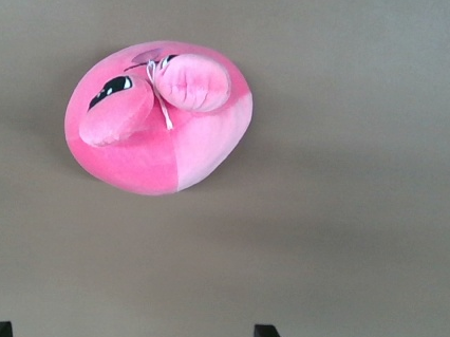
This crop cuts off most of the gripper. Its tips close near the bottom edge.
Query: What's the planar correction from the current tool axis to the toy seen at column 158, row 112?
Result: 0.7 cm to the right; 9.8 cm up
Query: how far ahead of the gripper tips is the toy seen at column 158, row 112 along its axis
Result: 16.3 cm
